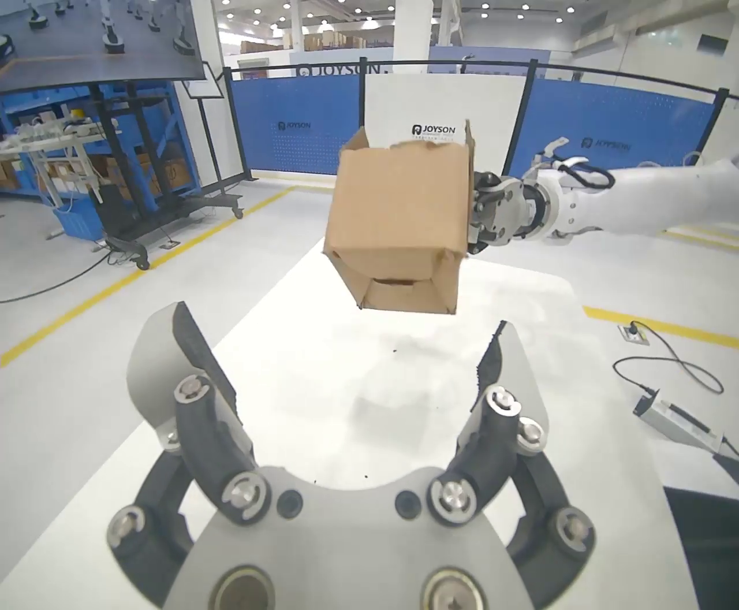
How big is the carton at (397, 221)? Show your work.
Real span: about 12.1 cm
Opposite edges: (391, 310), (404, 142)
Span in pixels = sqrt((404 - 391)^2 + (310 - 142)^2) = 169 px
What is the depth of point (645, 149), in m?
1.992
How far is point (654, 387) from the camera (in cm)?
105.3
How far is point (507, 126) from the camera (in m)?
2.258
